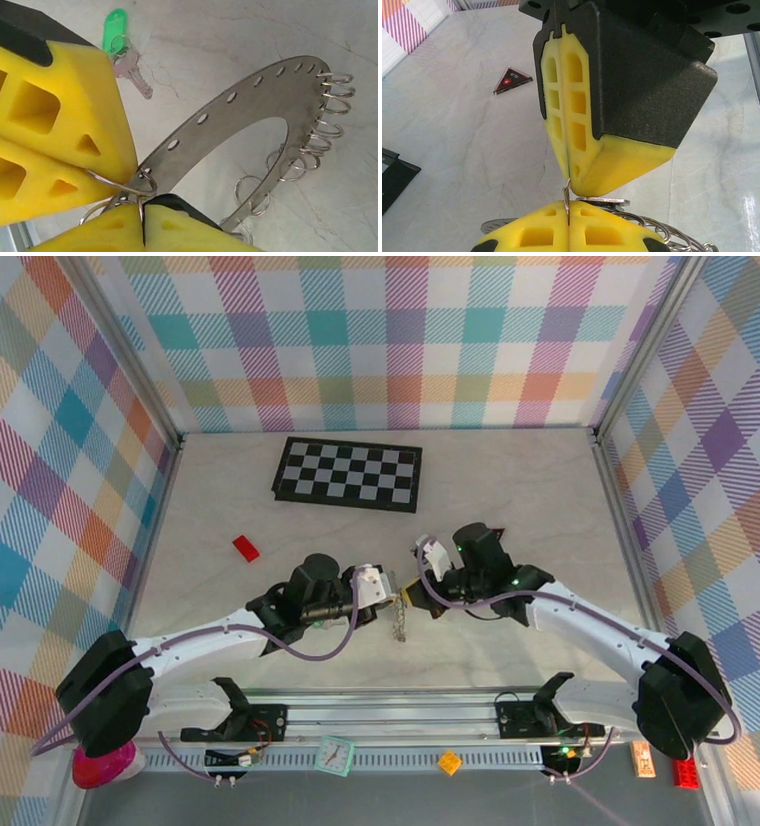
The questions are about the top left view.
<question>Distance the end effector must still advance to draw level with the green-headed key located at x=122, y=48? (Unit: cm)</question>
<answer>About 21.8cm</answer>
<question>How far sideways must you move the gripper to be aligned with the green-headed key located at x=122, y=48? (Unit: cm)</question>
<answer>1.6cm to the left</answer>
